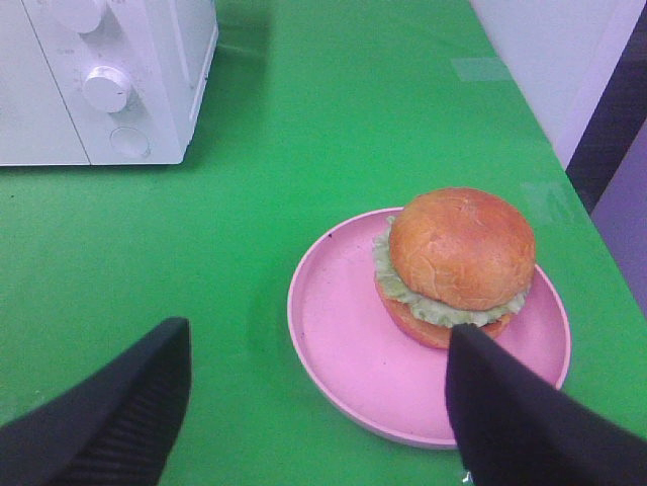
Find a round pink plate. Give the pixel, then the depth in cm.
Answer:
[344,335], 39.0 cm

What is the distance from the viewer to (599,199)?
1.319m

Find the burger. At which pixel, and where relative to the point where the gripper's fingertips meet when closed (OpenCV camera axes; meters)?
(460, 261), offset (0.089, -0.007, 0.212)

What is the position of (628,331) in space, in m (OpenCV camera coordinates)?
(0.238, 0.084, 0.400)

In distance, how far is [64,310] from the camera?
413mm

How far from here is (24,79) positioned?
1.446 feet

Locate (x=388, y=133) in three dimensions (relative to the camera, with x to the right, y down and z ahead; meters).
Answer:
(0.073, -0.103, 0.573)

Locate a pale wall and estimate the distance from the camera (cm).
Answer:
(566,61), 53.7 cm

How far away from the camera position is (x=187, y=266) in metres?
0.443

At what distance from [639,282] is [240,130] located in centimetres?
102.4

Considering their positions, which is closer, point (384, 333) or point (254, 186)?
point (384, 333)

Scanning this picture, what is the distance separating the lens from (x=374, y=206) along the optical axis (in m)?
0.494

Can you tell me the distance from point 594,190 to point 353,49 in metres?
0.950

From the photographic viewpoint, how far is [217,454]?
33.8 cm

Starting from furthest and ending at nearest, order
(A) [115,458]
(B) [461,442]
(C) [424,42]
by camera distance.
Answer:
(C) [424,42] → (B) [461,442] → (A) [115,458]

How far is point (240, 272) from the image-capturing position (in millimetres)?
439

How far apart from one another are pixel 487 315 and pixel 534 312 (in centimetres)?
7.2

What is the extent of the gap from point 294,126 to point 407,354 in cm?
30.7

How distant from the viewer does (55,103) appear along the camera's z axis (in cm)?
45.8

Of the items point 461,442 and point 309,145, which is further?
point 309,145
